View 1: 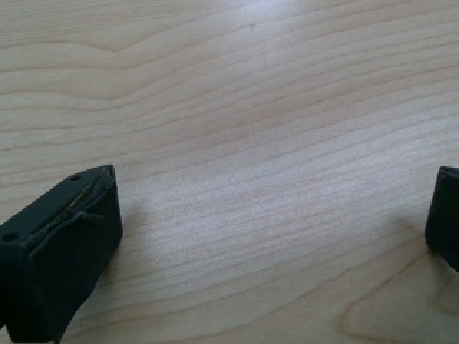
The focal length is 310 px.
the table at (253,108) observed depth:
5 in.
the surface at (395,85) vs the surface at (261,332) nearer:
The surface at (261,332).
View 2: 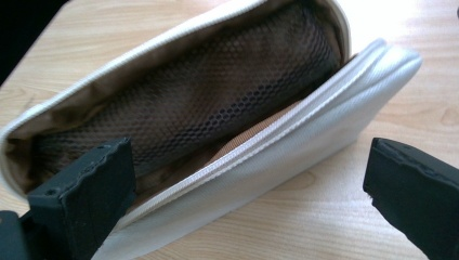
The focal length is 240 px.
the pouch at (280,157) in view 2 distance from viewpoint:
4 in.
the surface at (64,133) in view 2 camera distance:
5 in.
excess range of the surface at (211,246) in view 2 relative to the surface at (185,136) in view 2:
1 in.
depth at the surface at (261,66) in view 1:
5 in.
